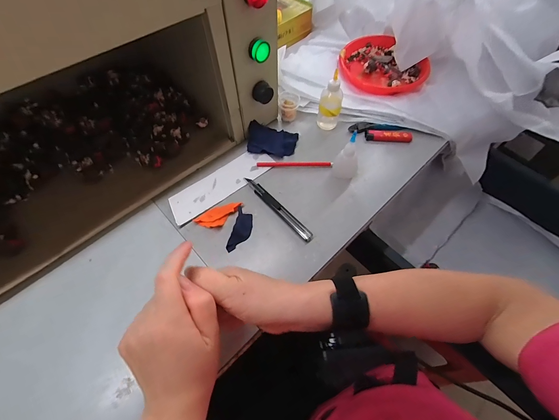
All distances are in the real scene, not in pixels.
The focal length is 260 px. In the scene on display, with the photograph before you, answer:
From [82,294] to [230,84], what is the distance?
34.3cm

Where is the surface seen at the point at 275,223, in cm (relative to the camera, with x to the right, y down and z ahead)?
(-0.6, 2.0, 39.5)

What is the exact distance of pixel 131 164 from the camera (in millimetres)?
441

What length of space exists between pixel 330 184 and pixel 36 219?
1.415 ft

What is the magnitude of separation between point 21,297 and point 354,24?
2.558 feet

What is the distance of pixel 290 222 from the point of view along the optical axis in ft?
1.280

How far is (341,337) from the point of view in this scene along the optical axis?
0.260 m

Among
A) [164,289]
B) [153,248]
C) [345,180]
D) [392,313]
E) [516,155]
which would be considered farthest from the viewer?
[516,155]

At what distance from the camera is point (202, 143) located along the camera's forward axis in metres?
0.465

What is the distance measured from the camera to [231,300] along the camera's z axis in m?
0.239

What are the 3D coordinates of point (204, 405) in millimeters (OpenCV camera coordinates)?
(-62, 163, 220)

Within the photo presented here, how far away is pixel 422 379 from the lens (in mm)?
385

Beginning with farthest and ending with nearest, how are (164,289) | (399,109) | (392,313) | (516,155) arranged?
(516,155), (399,109), (392,313), (164,289)

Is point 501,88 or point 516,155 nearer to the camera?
point 501,88

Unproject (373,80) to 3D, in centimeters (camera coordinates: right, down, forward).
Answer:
(20.6, -28.3, 57.9)

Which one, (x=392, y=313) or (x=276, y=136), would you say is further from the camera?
(x=276, y=136)

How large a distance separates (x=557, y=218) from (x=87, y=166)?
0.976 m

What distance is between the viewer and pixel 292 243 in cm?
37.9

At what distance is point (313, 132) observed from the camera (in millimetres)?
500

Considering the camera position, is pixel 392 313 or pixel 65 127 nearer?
pixel 392 313

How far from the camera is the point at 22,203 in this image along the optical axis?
0.385 meters

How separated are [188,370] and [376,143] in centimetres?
44.1

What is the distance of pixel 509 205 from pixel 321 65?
58.0 centimetres
